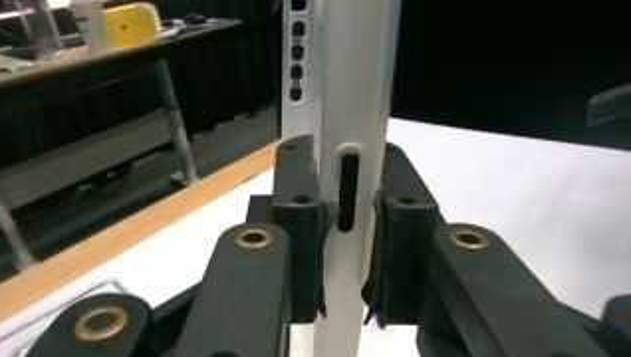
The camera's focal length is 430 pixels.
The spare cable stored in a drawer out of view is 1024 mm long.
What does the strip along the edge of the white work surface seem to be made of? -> It seems to be made of wood.
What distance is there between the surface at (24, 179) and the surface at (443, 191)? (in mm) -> about 1649 mm
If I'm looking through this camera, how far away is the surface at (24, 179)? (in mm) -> about 1584 mm
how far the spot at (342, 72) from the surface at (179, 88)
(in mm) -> about 2528 mm
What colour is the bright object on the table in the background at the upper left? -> Yellow.
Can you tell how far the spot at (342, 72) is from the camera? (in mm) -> about 76 mm
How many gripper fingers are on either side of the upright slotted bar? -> Two, one on each side.
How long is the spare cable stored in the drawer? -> The spare cable is 1024 mm long.
